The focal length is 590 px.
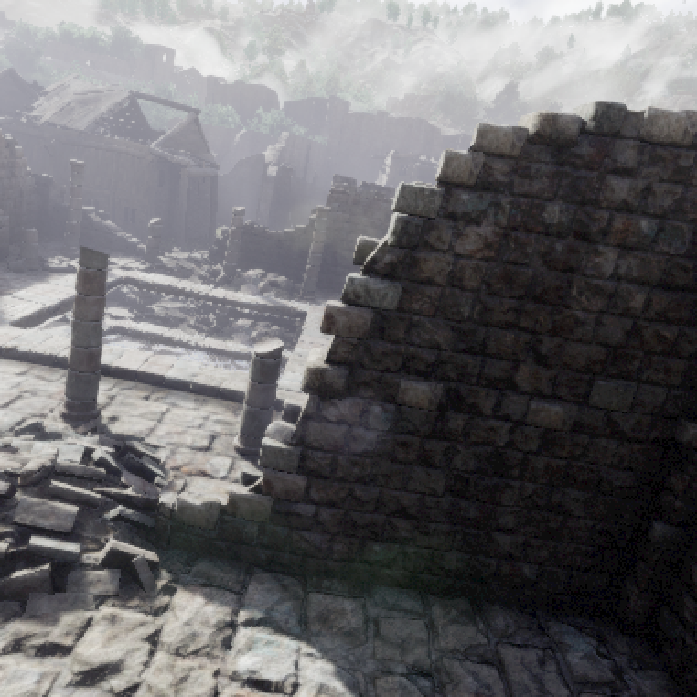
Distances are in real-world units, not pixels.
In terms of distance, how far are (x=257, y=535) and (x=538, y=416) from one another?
4.23 m

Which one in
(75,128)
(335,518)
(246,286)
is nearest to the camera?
(335,518)

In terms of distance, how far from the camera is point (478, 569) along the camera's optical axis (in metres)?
8.67

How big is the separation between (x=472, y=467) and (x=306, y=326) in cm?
1181

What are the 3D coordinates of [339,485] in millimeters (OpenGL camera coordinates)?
(-149, -1866, -8246)

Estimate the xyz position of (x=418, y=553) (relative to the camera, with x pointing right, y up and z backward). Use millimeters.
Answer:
(963, -2875, -8577)

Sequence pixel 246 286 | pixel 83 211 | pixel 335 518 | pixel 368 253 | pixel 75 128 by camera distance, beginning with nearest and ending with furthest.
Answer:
pixel 368 253, pixel 335 518, pixel 246 286, pixel 83 211, pixel 75 128

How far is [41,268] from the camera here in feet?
71.4

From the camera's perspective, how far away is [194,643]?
7106 millimetres

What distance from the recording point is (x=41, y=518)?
301 inches

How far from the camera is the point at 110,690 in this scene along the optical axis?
20.7 ft

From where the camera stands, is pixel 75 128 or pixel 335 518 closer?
pixel 335 518

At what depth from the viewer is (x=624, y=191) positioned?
6.98 meters

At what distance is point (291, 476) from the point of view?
8.17 metres

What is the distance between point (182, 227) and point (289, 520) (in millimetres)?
28268

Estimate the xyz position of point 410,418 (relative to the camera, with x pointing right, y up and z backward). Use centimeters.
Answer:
(81, -90, -798)

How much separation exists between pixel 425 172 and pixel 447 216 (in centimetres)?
4870

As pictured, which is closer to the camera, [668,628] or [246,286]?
[668,628]

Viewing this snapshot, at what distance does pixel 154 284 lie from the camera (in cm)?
2160

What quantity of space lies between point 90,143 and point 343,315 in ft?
106

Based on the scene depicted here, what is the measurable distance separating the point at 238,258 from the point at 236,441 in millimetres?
16789

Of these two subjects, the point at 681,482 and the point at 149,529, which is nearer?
the point at 681,482

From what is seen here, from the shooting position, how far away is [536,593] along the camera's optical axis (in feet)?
28.9
